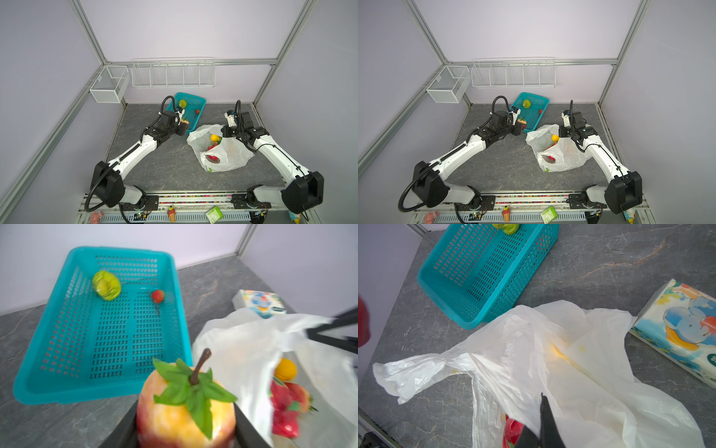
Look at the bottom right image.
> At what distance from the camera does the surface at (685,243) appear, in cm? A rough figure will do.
about 25 cm
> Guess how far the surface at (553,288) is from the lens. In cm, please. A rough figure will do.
about 32 cm
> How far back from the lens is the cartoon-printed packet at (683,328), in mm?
about 176 mm
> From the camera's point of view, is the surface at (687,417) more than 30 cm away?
no
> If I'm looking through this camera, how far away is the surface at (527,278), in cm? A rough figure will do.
about 32 cm
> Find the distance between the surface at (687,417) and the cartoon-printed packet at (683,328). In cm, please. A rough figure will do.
about 11 cm
